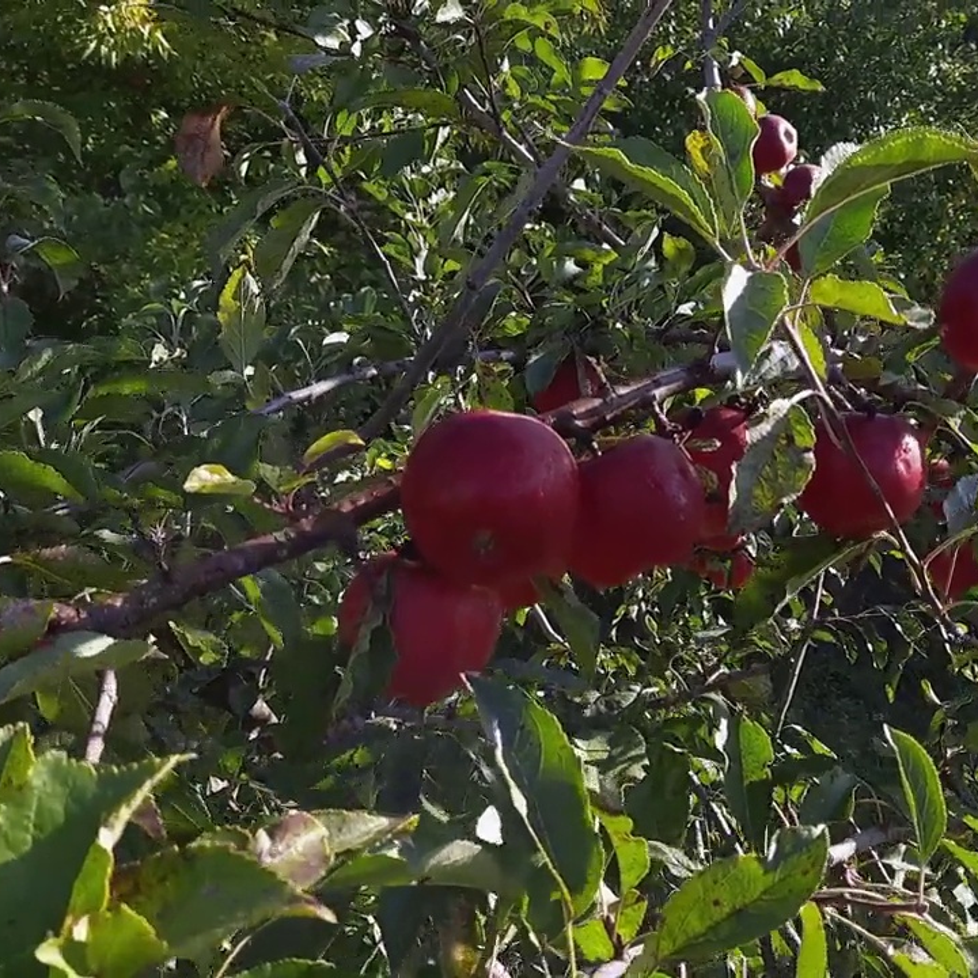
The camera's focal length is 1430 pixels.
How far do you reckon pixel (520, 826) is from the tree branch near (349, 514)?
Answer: Approximately 7.4 inches.
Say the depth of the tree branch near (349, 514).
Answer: Approximately 25.2 inches.
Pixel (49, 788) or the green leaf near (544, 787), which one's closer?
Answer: Pixel (49, 788).
